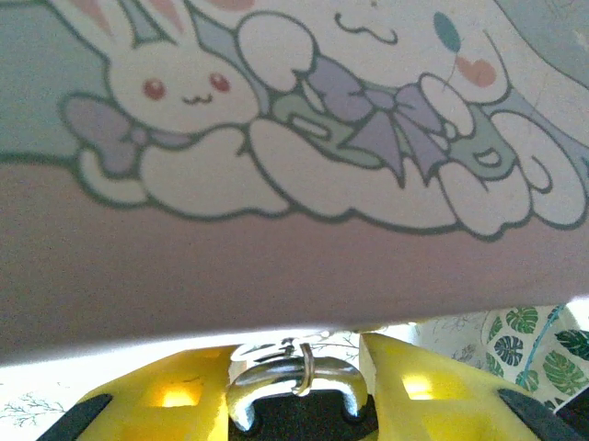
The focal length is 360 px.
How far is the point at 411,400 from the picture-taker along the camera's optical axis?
6.1 cm

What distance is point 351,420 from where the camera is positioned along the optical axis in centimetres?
7.7

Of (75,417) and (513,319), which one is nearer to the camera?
(75,417)

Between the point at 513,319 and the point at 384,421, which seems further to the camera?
the point at 513,319

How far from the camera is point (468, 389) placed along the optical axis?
0.209ft

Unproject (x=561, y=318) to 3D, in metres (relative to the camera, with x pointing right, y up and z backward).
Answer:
(0.228, -0.084, -0.306)

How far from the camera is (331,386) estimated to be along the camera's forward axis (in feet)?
0.249

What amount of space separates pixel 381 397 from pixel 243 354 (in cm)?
3.3

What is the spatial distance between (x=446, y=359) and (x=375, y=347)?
0.015 m

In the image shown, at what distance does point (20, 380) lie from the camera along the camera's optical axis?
148 millimetres

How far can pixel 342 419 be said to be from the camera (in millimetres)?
77

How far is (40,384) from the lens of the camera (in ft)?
0.498

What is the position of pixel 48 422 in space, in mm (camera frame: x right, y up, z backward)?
(-110, -89, -157)

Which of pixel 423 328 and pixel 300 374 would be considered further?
pixel 423 328

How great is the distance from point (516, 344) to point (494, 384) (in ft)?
0.748

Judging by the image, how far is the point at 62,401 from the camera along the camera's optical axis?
0.517 feet

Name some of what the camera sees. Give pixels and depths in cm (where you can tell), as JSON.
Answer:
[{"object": "pale cartoon-printed tin", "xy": [277, 211]}, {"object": "purple bow", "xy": [391, 120]}, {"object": "thin ring", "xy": [308, 372]}, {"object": "white bunny", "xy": [179, 87]}, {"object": "leaf-patterned tabletop", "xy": [525, 335], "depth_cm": 24.6}, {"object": "dark padlock", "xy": [304, 424], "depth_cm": 7.6}]

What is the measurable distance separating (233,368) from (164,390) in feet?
0.046
